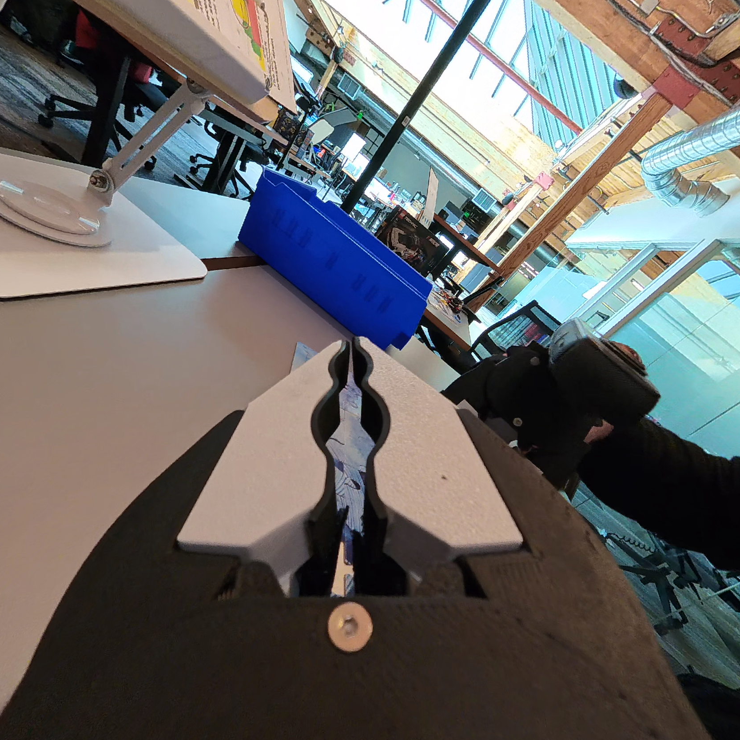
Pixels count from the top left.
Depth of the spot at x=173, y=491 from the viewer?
Roughly 71 mm from the viewpoint.
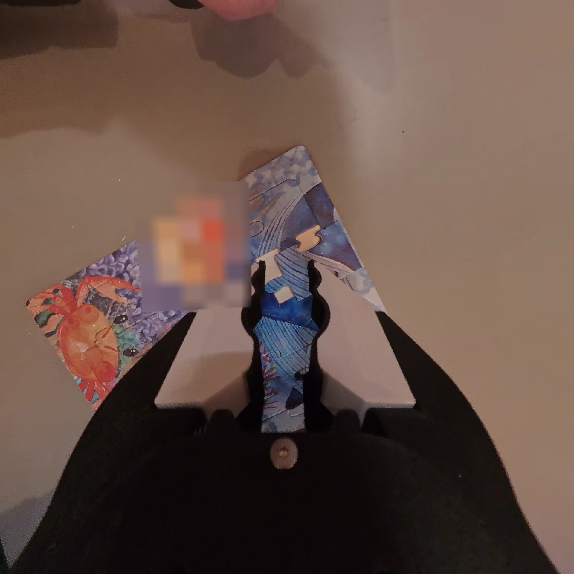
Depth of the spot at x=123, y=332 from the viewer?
Roughly 169 mm from the viewpoint.
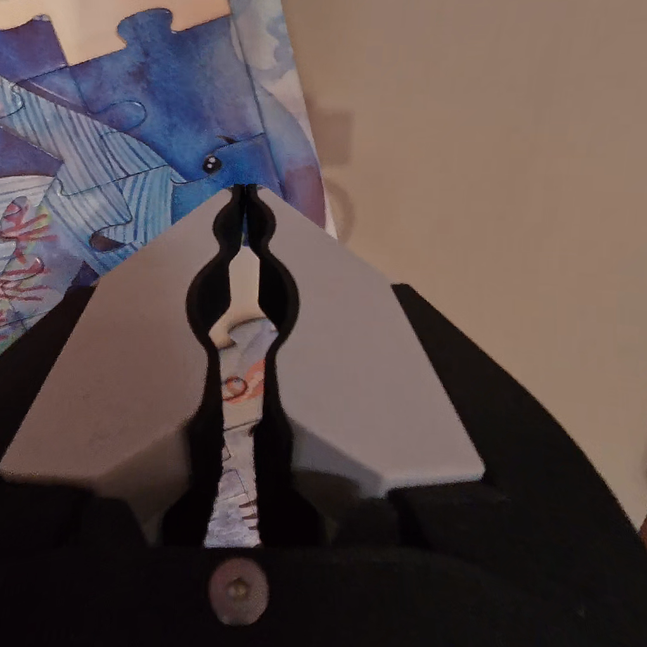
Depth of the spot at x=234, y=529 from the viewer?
Roughly 229 mm from the viewpoint.
